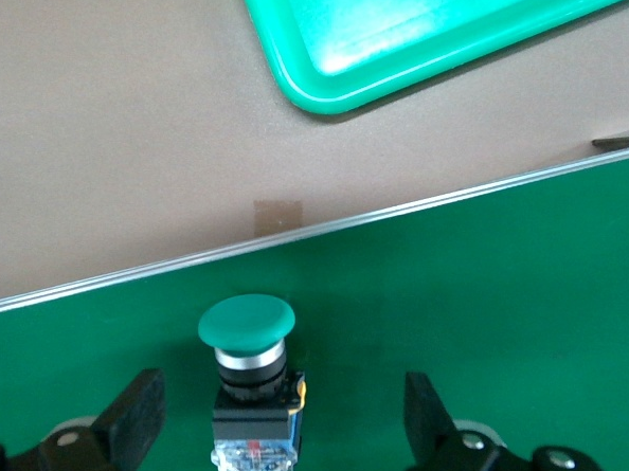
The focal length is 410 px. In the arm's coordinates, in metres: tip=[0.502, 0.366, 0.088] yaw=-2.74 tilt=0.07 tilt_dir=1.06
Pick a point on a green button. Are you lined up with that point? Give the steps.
Green button: pixel (245, 324)
Going straight down, the gripper lands at: (289, 376)
Gap right in the picture: about -0.018 m
Gap up in the picture: about 0.023 m
Picture right, in the arm's axes = (cos(yaw), sin(yaw)) = (cos(-2.74), sin(-2.74)) = (-0.920, -0.391)
Picture up, in the arm's axes = (-sin(yaw), cos(yaw)) = (0.391, -0.920)
Move = gap right * picture right + gap up * picture up = -0.018 * (-0.920, -0.391) + 0.023 * (0.391, -0.920) = (0.026, -0.014) m
New position = tip + move = (0.502, 0.366) + (0.026, -0.014) = (0.528, 0.352) m
Distance to move = sqrt(0.026^2 + (-0.014)^2) = 0.030 m
Lined up (within 0.02 m)? 0.030 >= 0.02, so no
